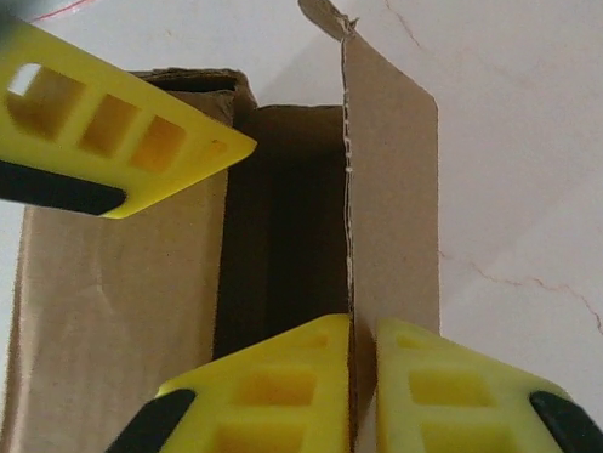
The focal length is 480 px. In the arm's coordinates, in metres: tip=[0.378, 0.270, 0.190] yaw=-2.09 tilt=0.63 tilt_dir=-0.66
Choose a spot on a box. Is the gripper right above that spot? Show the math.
Box: pixel (368, 157)
Spot straight below the gripper: (329, 277)
Error right in the picture ≈ 0.000 m
Error up in the picture ≈ 0.036 m
Picture right, in the arm's axes = (cos(yaw), sin(yaw)) = (cos(-2.09), sin(-2.09)) = (-0.496, -0.868)
Picture up, in the arm's axes = (-sin(yaw), cos(yaw)) = (0.868, -0.496)
Move = error right × picture right + error up × picture up = 0.000 × (-0.496, -0.868) + 0.036 × (0.868, -0.496) = (0.031, -0.018) m
Target = tip + move = (0.378, 0.270) + (0.031, -0.018) = (0.409, 0.252) m
Distance to move = √(0.031² + (-0.018)²) = 0.036 m
Lined up (within 0.02 m)? 0.036 ≥ 0.02, so no
